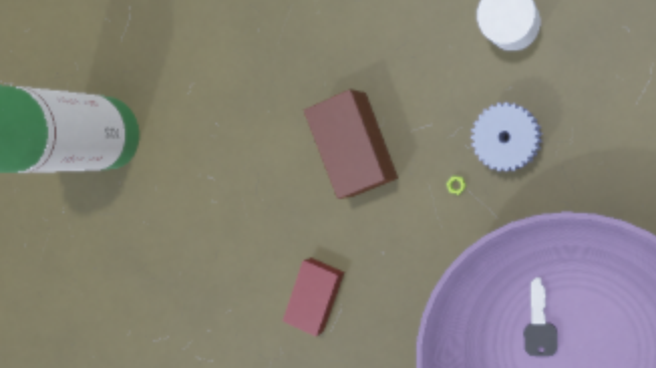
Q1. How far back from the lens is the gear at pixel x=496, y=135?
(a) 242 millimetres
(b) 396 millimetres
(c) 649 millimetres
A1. b

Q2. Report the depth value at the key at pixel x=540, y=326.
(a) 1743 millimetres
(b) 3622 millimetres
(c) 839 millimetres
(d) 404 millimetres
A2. d

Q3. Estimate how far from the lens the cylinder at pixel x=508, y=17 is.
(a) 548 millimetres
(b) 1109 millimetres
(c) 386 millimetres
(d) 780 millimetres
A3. c

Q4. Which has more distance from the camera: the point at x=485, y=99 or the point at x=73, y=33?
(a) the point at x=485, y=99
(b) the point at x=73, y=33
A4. b

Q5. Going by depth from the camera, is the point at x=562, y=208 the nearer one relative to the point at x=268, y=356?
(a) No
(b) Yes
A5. b

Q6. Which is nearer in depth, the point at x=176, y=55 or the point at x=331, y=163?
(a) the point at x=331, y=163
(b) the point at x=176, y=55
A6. a

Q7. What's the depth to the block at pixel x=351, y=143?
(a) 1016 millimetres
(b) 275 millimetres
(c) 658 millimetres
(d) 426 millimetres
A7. d

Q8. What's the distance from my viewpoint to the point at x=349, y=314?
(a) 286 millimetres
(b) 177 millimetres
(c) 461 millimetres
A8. c

